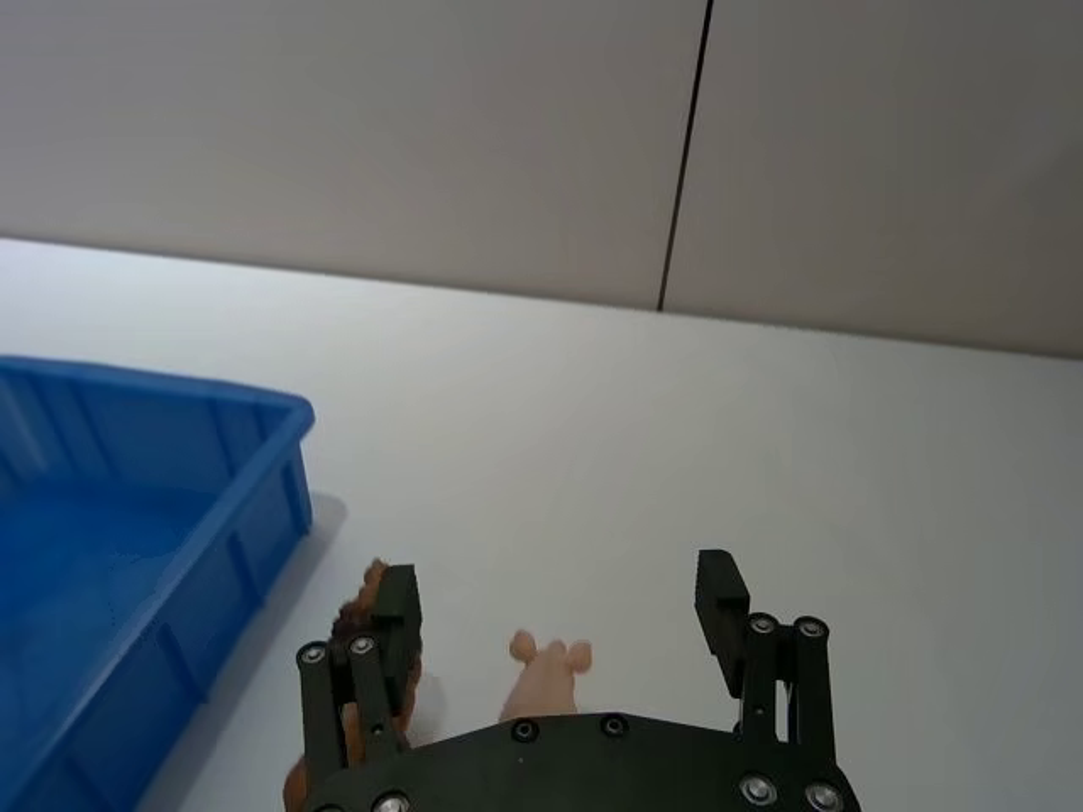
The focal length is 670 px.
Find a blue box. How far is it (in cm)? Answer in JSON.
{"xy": [156, 508], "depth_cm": 34.6}
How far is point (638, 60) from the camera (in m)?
0.457
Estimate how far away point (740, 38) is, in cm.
44.1
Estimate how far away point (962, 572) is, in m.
0.348
